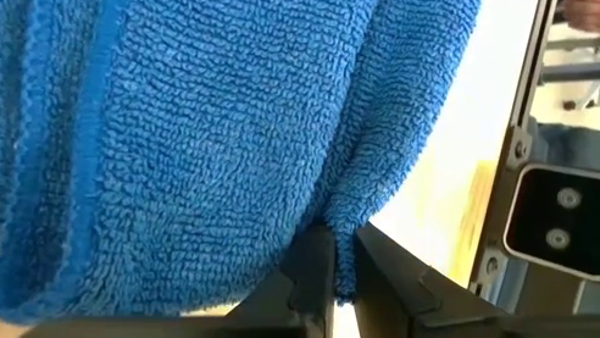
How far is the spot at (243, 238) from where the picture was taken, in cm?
9.9 cm
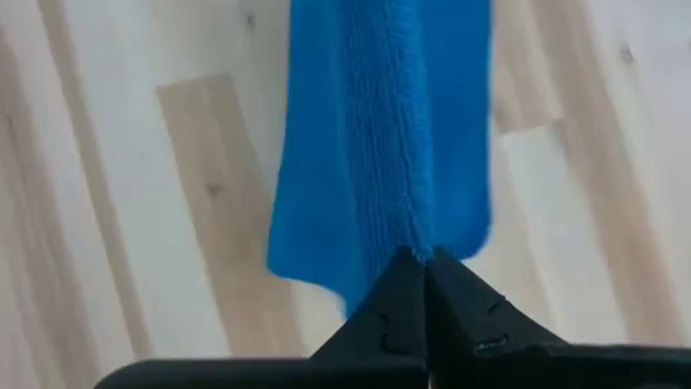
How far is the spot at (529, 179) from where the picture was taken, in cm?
25.6 cm
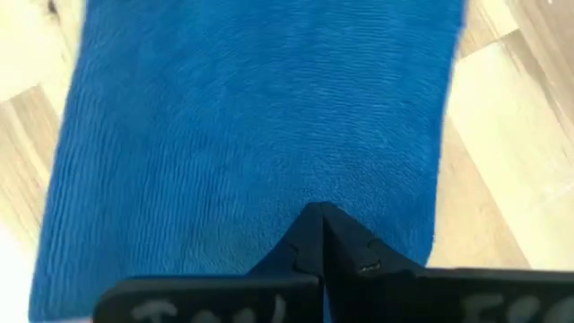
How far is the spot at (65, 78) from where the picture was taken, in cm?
11.9 cm
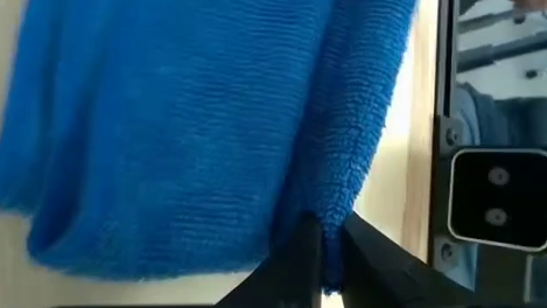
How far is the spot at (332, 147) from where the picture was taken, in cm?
10.8 cm
